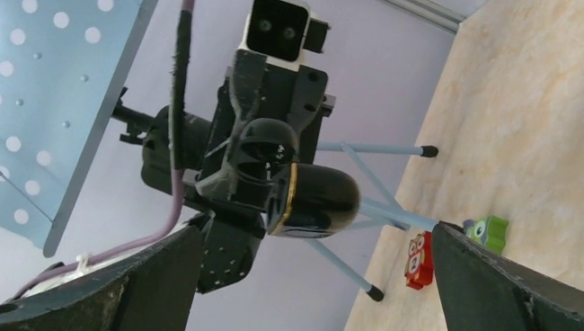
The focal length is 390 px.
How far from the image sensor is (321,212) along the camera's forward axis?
0.136 metres

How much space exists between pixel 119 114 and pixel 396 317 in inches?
18.43

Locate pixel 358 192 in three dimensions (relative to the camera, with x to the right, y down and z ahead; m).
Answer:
(0.025, 0.010, 0.141)

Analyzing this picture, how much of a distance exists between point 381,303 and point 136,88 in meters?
0.603

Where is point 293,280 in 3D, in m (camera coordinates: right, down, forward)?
(0.004, 0.233, 0.787)

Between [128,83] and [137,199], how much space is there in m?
0.225

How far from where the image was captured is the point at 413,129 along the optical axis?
0.794 m

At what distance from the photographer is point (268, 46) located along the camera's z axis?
11.59 inches

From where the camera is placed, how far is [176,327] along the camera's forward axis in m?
0.122

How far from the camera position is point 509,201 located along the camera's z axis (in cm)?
36.3

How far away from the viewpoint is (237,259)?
344mm

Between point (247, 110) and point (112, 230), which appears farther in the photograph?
point (112, 230)

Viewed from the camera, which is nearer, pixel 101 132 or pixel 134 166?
pixel 101 132

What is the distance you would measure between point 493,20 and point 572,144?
35.6cm

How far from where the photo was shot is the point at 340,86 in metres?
0.794

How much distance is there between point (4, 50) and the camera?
0.532 metres

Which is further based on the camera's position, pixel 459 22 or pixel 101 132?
pixel 459 22

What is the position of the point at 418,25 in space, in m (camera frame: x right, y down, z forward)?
(0.264, -0.292, 0.798)

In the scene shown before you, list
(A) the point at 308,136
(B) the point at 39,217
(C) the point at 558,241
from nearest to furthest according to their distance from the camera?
(A) the point at 308,136 < (C) the point at 558,241 < (B) the point at 39,217

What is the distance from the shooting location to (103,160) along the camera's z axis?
0.780 m

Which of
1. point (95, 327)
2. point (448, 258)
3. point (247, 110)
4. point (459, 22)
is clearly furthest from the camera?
point (459, 22)

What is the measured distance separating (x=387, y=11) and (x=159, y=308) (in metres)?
0.812

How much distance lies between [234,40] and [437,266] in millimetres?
724
